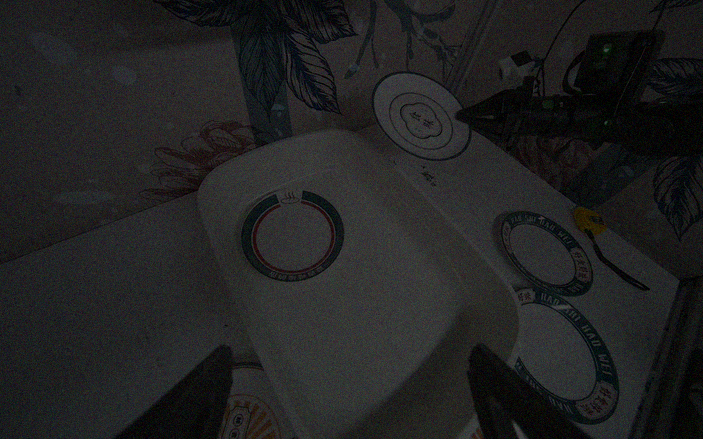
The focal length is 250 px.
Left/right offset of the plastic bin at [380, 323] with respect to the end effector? right 4.7 cm
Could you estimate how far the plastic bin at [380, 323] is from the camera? 37.9 cm
